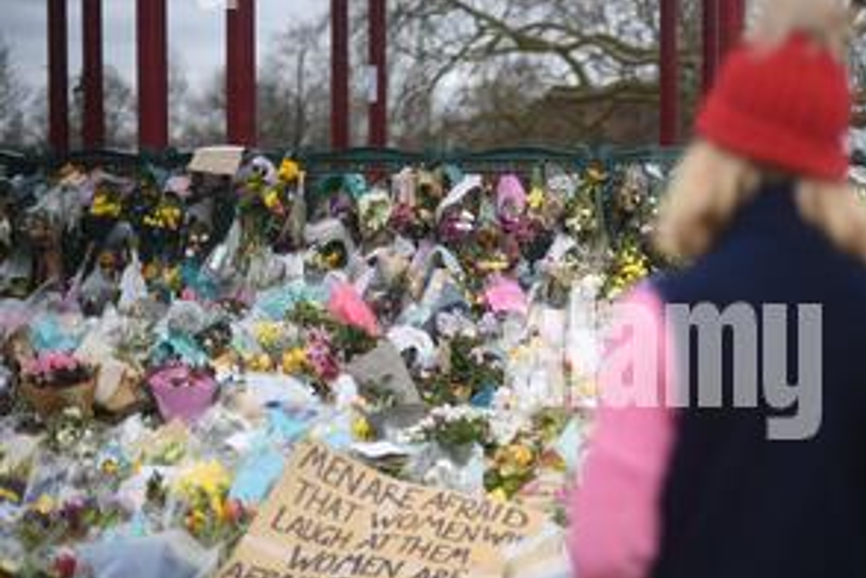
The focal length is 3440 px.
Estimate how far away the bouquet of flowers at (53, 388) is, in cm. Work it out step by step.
Edge pixels: (18, 384), (96, 384)
Actual size: about 30.1 cm
Size in the image = 96 - 18 = 78 px
Depth = focal length * actual size / size in the image = 3440 * 30.1 / 78 = 1327.5 cm
